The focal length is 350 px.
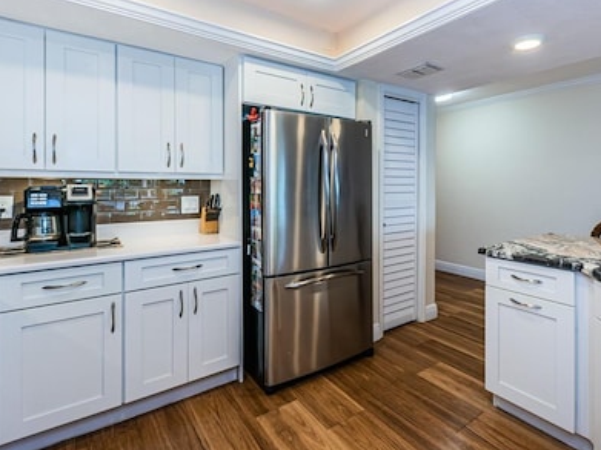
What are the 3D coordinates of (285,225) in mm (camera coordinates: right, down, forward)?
(-60, -14, 2320)

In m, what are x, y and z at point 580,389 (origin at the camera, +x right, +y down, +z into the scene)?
(1.37, 0.80, 1.54)

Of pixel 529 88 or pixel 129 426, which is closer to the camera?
pixel 129 426

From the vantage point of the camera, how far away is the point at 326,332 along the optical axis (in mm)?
2528

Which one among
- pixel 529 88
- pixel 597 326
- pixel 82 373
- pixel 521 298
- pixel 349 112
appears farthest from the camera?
pixel 529 88

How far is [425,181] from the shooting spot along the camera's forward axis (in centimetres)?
321

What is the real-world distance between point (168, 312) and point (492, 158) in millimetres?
4053

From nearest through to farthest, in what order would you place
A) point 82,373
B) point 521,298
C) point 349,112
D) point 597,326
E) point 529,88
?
point 597,326 → point 521,298 → point 82,373 → point 349,112 → point 529,88

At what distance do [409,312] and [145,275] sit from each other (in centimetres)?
229

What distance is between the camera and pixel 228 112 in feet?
8.53

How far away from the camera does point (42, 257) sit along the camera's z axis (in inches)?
84.0

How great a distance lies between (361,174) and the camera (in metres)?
2.55

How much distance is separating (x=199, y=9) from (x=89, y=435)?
2473 millimetres

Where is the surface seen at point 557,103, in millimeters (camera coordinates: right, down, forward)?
(2940, -1387, 3393)

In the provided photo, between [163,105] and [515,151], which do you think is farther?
[515,151]

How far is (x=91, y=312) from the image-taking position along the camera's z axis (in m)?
2.12

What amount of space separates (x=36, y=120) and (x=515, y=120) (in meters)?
4.49

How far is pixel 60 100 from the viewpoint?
2224mm

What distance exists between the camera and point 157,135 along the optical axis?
8.12 ft

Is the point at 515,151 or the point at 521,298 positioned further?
the point at 515,151

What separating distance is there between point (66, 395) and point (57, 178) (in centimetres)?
129

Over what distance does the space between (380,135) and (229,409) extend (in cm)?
223

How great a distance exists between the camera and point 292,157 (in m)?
2.28
